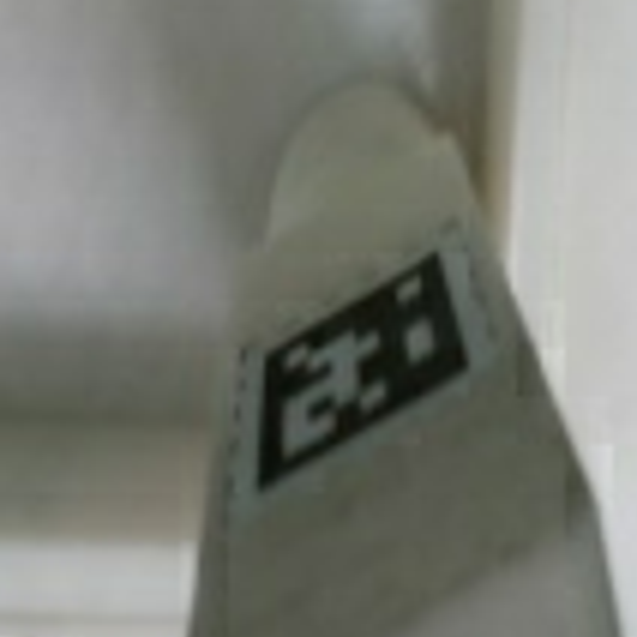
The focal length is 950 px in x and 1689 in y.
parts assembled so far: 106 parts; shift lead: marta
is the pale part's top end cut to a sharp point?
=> no, its top end is rounded.
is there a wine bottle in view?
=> no, there isn't
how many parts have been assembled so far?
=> 106 parts
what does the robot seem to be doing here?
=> probably handling or assembling a pale part
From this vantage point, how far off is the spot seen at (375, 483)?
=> The spot seen at (375, 483) lies at roughly 77 millimeters from the camera.
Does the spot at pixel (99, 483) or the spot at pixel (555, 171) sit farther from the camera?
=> Of the spot at pixel (99, 483) and the spot at pixel (555, 171), the camera is farther from the spot at pixel (99, 483).
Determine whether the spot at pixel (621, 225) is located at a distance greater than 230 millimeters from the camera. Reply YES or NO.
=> NO
